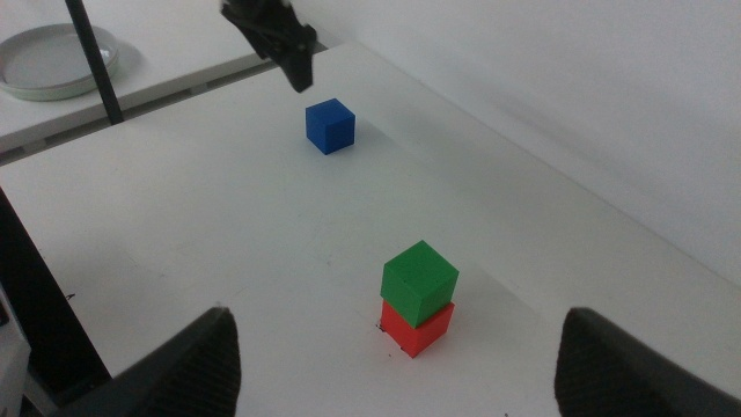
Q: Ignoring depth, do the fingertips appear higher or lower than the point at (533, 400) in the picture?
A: higher
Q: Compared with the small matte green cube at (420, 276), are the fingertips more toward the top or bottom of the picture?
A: bottom
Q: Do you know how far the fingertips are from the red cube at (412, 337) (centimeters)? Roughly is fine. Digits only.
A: 40
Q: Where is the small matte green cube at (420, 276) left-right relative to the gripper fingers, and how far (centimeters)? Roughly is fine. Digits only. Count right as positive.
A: 4
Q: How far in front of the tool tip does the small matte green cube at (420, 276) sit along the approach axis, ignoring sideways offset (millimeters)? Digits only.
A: 321
